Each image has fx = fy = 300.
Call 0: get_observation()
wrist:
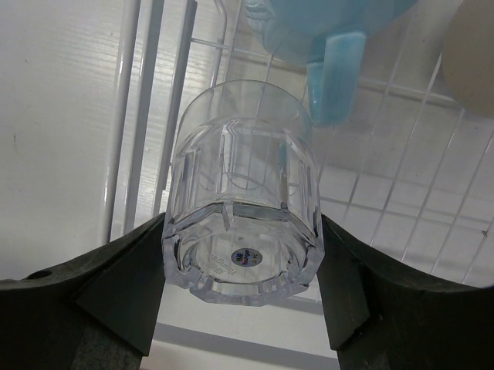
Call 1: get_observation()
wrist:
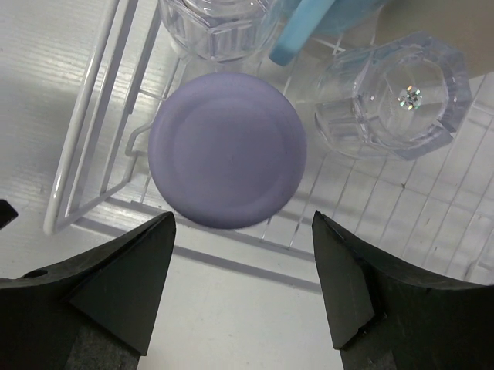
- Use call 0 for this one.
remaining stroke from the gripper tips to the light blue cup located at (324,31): 2.7 centimeters
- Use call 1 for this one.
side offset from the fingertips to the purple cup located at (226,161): Left 0.5 centimeters
